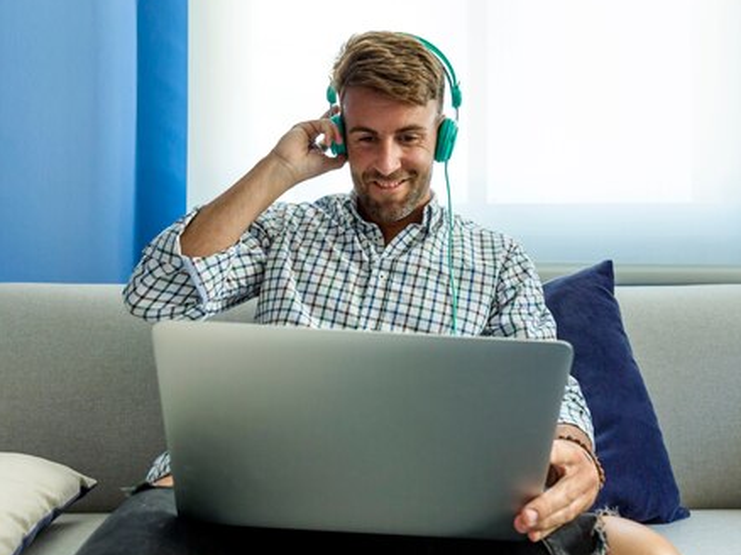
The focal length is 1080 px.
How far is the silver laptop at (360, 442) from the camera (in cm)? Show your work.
Endpoints: (162, 419), (552, 442)
Real size ≈ 34.5 cm
Size in pixels = √((552 − 162)² + (442 − 419)²) = 391 px
Depth = focal length × real size ÷ size in pixels = 1080 × 34.5 ÷ 391 = 95.3 cm
